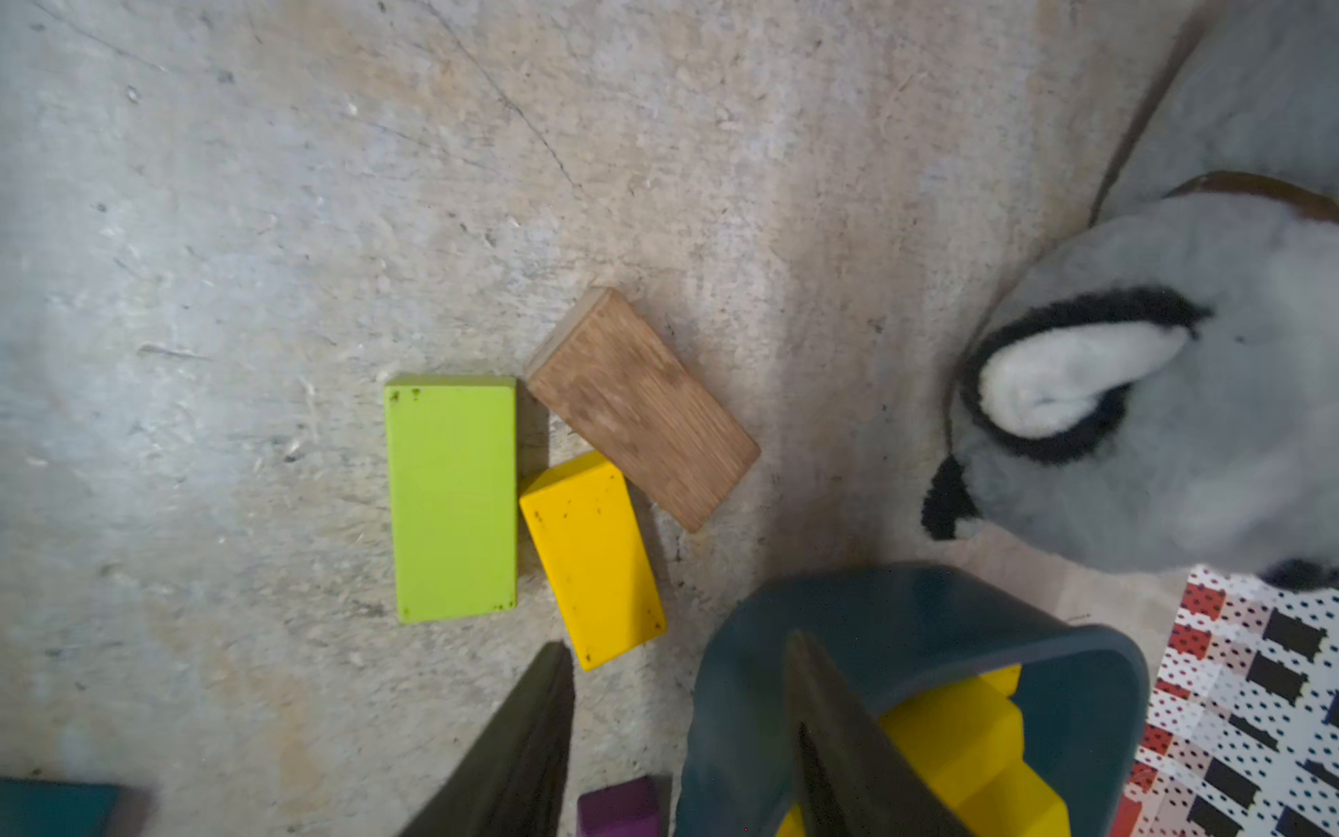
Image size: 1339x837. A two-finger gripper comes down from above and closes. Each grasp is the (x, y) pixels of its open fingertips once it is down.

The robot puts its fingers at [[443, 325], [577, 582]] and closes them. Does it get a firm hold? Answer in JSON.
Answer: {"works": false, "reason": "slips"}

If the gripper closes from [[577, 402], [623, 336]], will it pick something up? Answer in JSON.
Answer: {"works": false, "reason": "too_narrow"}

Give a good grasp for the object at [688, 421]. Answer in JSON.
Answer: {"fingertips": [[573, 473], [692, 331]]}

